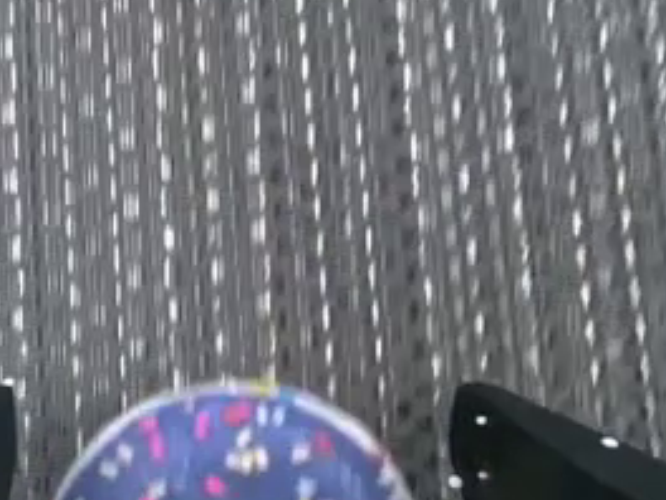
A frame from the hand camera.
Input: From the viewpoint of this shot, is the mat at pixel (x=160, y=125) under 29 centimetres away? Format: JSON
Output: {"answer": true}
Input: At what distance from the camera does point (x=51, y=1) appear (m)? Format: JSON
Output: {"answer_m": 0.12}
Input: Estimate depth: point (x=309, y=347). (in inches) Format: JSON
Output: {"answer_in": 5}
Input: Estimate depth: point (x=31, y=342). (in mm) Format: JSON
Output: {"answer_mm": 114}
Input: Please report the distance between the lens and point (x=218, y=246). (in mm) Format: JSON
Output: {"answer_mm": 119}
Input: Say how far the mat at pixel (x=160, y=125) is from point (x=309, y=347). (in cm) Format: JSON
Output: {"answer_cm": 4}
